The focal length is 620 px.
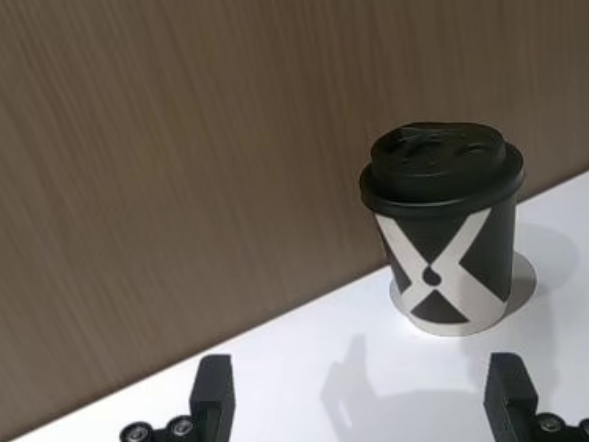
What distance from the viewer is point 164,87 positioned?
34.2cm

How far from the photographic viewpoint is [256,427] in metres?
0.329

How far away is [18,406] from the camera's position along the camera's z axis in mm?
369

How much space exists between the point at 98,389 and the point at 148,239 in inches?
3.99

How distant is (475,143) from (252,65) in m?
0.133

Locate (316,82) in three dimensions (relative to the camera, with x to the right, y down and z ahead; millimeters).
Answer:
(14, -83, 376)

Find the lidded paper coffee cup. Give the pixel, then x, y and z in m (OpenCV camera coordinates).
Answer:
[442,236], at (0.075, 0.008, 0.310)

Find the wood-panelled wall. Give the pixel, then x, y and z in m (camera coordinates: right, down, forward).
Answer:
(149,73), at (-0.076, -0.078, 0.337)

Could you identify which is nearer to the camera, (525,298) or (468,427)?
(468,427)

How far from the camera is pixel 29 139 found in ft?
1.065

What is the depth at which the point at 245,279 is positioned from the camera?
0.402m

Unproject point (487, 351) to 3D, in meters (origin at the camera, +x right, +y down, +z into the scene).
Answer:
(0.107, 0.072, 0.334)

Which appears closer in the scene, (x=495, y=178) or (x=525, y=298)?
(x=495, y=178)

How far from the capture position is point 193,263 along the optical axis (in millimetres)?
384

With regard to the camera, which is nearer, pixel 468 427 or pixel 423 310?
pixel 468 427

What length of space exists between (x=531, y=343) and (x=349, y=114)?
0.579ft

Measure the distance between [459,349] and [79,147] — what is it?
0.234 meters

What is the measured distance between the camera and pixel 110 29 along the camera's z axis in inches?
12.68

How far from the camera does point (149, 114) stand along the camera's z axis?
13.53 inches
